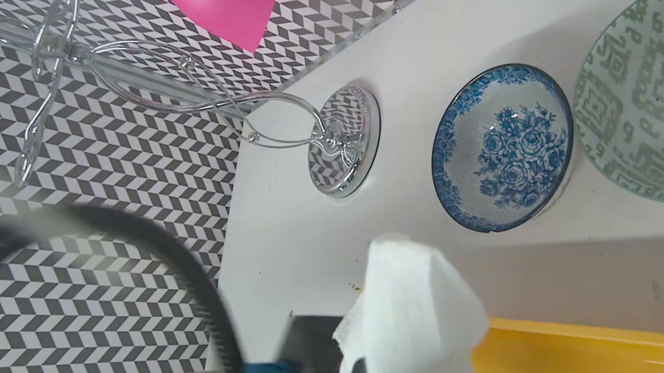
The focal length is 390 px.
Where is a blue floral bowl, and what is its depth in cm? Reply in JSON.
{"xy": [503, 140], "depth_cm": 33.0}
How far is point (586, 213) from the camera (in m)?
0.277
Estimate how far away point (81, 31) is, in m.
0.664
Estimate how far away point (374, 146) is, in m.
0.481
